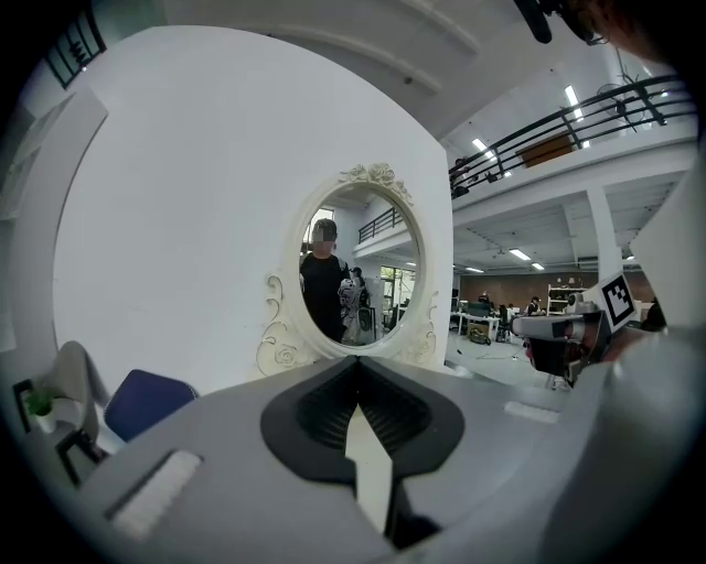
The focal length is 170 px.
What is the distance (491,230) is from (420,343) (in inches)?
143.80

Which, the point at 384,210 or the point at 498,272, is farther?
the point at 498,272

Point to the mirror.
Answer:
(361, 264)

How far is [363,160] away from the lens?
1.664ft

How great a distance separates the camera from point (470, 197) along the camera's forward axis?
210.8 centimetres

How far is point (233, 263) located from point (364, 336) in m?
0.445

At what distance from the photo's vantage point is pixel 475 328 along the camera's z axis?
4.275m

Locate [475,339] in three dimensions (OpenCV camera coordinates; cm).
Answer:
(358.9, 175.2, 409.4)

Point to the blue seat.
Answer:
(149, 398)

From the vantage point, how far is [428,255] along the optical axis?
2.004 ft

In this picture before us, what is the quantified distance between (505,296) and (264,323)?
23.122 ft

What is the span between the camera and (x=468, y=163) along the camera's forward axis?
2.200 m

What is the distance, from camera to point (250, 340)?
39.2 centimetres

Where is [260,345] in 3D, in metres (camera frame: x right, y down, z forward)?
(-0.249, 0.175, 0.397)

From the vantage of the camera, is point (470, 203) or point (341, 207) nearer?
point (341, 207)

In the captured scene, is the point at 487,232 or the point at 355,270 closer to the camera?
the point at 355,270

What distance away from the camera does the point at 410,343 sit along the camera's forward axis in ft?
1.900

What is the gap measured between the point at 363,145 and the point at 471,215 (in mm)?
2524

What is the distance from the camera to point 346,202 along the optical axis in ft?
1.669
